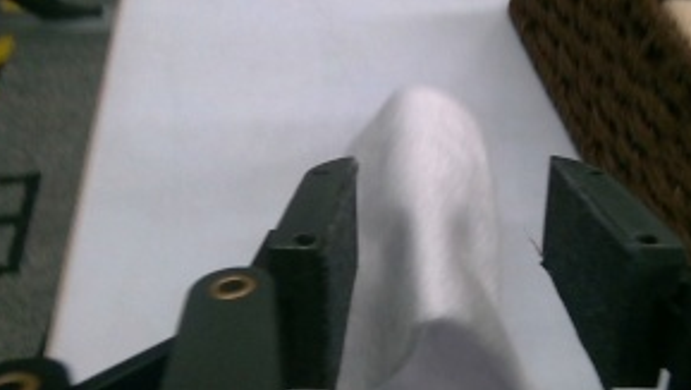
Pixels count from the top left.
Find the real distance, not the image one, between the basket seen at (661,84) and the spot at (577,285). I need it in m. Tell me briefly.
Somewhere around 0.122 m.

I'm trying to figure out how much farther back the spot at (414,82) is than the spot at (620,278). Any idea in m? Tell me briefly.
Estimated 0.178 m.

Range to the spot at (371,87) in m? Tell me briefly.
Looks like 0.246 m.

